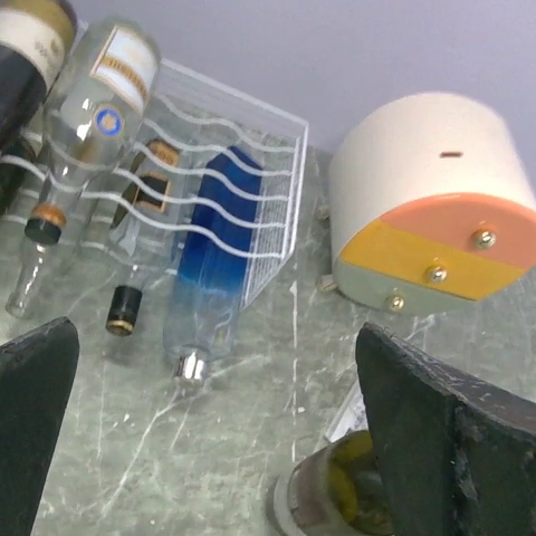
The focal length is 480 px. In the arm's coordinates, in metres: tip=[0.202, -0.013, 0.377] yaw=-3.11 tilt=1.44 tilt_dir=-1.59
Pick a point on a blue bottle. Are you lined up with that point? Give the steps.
Blue bottle: at (211, 268)
Going straight down, the gripper lands at: (74, 481)
Error right in the picture ~ 0.109 m
Error up in the picture ~ 0.233 m
Picture right, in the arm's axes = (cos(yaw), sin(yaw)) = (cos(-3.11), sin(-3.11)) = (-1.000, -0.032)
Picture up, in the arm's axes = (-sin(yaw), cos(yaw)) = (0.032, -1.000)
Move = error right * picture right + error up * picture up = 0.109 * (-1.000, -0.032) + 0.233 * (0.032, -1.000) = (-0.102, -0.236) m
New position = tip + move = (0.202, -0.013) + (-0.102, -0.236) = (0.100, -0.249) m
Length of the move = sqrt((-0.102)**2 + (-0.236)**2) = 0.257 m
Lined up (within 0.02 m)? 0.257 >= 0.02, so no
